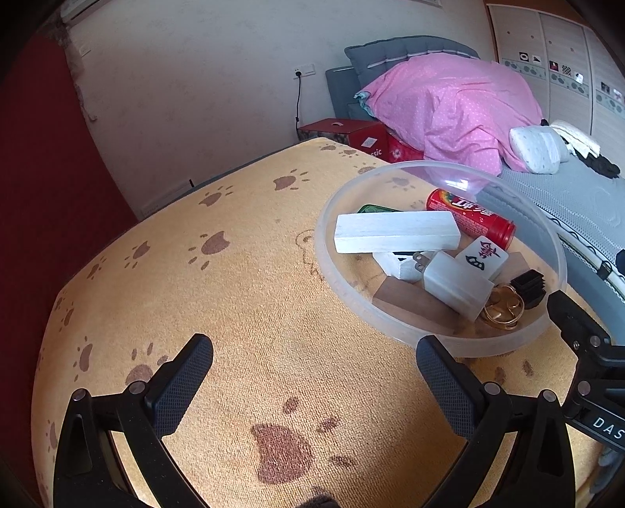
How far is the spot at (403, 142) to the spot at (397, 159)?
A) 0.11 m
B) 0.43 m
C) 0.27 m
D) 0.18 m
A
Is the camera closer to the spot at (236, 354) than to the spot at (157, 329)?
A) No
B) Yes
B
how far away is the spot at (385, 359) from the camera in this shot
A) 0.33 m
B) 0.14 m
C) 0.22 m
B
